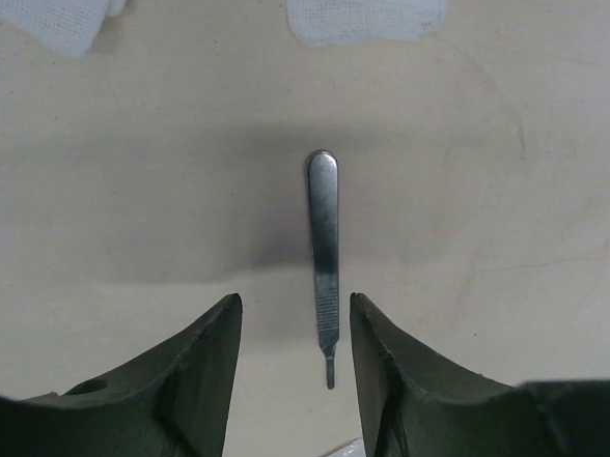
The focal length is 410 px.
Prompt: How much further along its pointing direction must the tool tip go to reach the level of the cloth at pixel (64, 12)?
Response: about 1.5 in

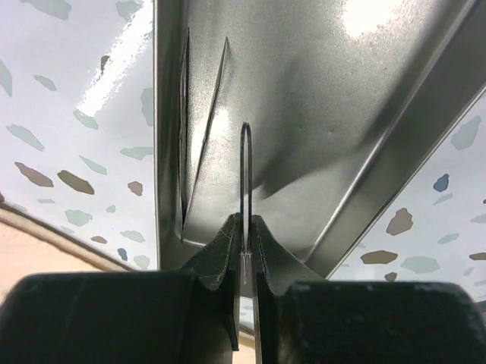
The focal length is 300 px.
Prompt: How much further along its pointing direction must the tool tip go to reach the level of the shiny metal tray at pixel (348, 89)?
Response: about 0.7 in

